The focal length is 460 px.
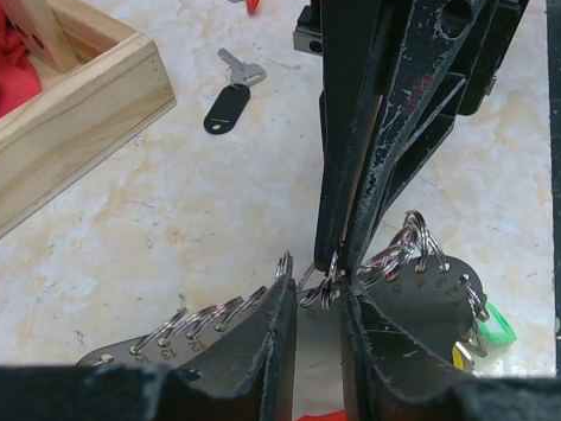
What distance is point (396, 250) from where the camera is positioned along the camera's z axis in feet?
0.564

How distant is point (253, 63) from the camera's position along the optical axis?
14.11 inches

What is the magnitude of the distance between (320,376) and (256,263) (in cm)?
7.1

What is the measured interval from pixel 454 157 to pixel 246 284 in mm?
150

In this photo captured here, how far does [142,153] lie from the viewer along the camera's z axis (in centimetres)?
31.4

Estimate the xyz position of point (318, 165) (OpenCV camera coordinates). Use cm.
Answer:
(2.4, -2.8, 29.2)

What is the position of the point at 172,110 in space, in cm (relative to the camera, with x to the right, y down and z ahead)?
(-7.6, -7.0, 33.7)

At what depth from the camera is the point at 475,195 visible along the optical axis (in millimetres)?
264

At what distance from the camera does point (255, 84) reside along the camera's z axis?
34.4 cm

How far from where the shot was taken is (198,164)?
0.996 ft

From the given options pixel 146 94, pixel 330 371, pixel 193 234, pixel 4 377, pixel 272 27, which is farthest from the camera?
pixel 272 27

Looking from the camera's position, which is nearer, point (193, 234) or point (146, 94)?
point (193, 234)

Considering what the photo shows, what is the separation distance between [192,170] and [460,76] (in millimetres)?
188

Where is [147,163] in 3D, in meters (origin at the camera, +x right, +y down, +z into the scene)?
(-0.086, -0.031, 0.309)

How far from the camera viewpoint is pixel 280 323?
104 millimetres

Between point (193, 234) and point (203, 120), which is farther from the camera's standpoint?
point (203, 120)

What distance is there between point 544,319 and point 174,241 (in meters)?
0.200

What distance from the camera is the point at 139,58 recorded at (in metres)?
0.298

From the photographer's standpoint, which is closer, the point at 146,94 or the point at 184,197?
the point at 184,197

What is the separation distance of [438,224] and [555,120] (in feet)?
0.459

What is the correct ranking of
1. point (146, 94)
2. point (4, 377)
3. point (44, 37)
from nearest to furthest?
point (4, 377) < point (146, 94) < point (44, 37)

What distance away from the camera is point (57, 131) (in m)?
0.279

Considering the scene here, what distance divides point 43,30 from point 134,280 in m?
0.205
